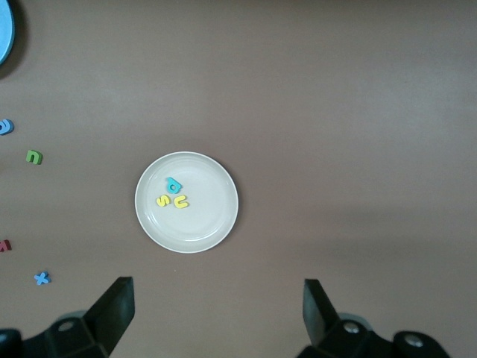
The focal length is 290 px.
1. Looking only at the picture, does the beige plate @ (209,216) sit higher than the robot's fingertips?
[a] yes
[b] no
[a]
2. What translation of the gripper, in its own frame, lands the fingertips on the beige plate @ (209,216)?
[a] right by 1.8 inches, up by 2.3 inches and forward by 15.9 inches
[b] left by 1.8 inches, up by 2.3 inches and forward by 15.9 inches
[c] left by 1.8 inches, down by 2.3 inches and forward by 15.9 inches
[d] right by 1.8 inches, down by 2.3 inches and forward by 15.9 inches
[c]
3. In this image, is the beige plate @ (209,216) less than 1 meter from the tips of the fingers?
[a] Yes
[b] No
[a]
